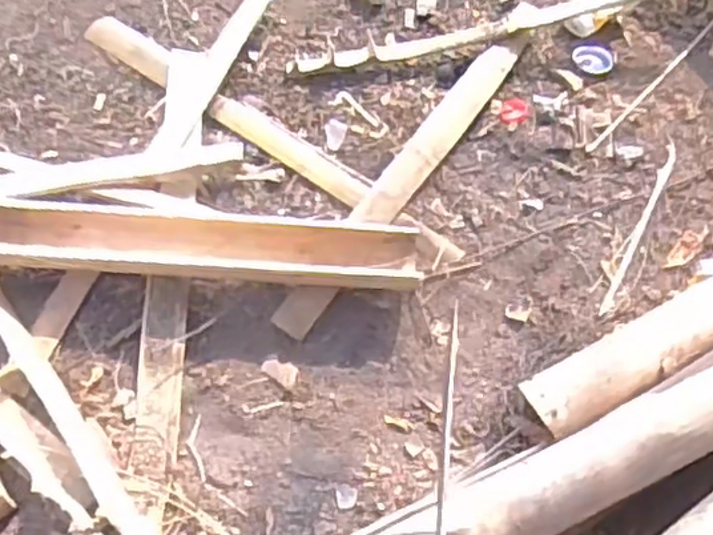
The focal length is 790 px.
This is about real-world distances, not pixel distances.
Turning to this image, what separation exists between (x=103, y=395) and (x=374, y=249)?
295 mm

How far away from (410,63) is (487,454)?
0.483 m

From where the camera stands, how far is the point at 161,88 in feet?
2.940

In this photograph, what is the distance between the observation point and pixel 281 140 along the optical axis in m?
0.889

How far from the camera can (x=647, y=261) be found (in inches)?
33.63

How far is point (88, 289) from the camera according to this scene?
31.35 inches

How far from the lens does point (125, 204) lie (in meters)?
0.814

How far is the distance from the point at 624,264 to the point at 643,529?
28.0 cm

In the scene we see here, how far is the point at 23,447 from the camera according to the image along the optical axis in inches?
28.10

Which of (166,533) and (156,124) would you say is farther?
(156,124)

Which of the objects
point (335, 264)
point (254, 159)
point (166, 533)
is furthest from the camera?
point (254, 159)

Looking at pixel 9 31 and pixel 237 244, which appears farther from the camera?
pixel 9 31

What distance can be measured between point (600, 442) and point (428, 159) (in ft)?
1.249

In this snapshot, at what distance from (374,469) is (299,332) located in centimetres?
15.0

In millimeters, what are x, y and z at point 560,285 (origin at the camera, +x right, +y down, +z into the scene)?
(219, 19, 839)

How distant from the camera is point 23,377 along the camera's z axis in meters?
0.739

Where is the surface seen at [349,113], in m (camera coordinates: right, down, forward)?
(-0.008, -0.178, 0.918)

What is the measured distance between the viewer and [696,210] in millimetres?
888

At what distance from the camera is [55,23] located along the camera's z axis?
929mm

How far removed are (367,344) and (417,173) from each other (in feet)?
0.649

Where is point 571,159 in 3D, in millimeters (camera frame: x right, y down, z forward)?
(250, -126, 909)

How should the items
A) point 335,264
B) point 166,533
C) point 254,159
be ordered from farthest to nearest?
point 254,159 > point 335,264 > point 166,533

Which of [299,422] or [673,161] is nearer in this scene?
[299,422]
